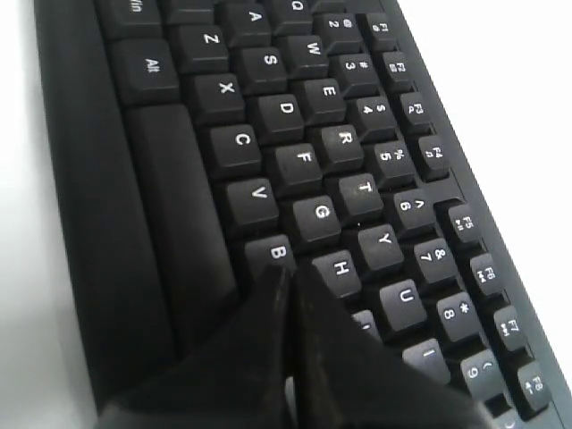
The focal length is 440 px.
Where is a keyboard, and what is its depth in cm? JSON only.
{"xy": [235, 138], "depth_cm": 13.9}
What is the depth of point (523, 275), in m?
0.198
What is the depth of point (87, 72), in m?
0.134
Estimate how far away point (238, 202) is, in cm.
13.1
